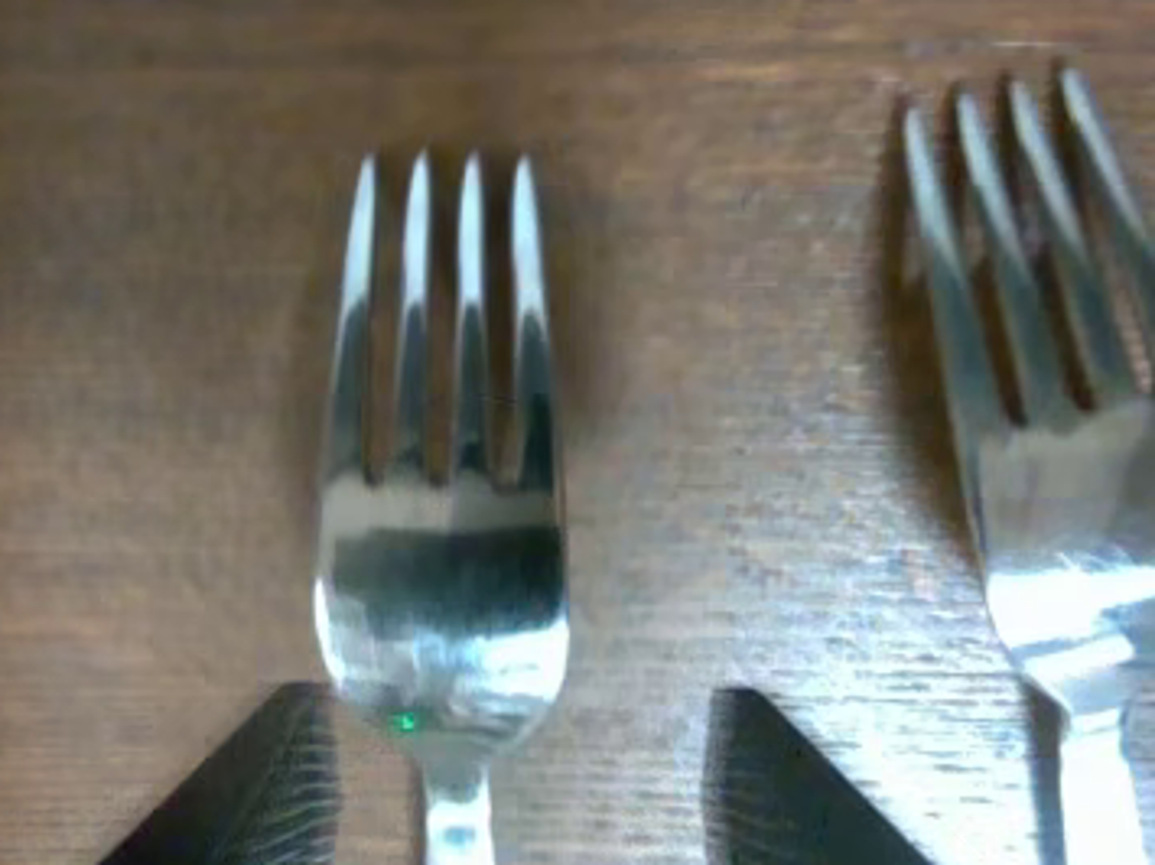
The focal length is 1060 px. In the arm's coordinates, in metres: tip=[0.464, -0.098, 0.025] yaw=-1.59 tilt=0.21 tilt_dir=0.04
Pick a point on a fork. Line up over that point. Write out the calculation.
Fork: pixel (1098, 469)
Where the gripper would land: (511, 581)
Error right in the picture ≈ 0.058 m
Error up in the picture ≈ 0.021 m
Picture right, in the arm's axes = (cos(yaw), sin(yaw)) = (cos(-1.59), sin(-1.59)) = (-0.019, -1.000)
Picture up, in the arm's axes = (-sin(yaw), cos(yaw)) = (1.000, -0.019)
Move = error right × picture right + error up × picture up = 0.058 × (-0.019, -1.000) + 0.021 × (1.000, -0.019) = (0.020, -0.058) m
New position = tip + move = (0.464, -0.098) + (0.020, -0.058) = (0.484, -0.156) m
Distance to move = √(0.020² + (-0.058)²) = 0.061 m
Lined up already (within 0.02 m)? 0.061 ≥ 0.02, so no
